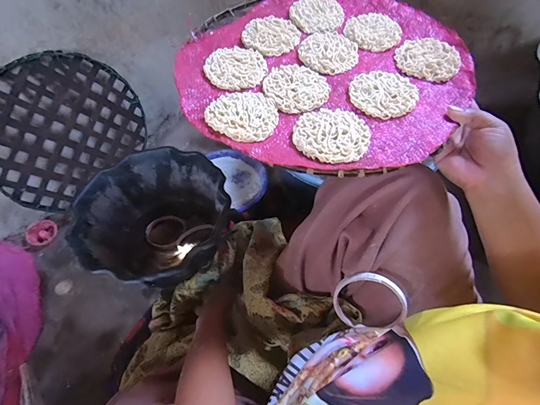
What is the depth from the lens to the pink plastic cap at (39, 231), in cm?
75.5
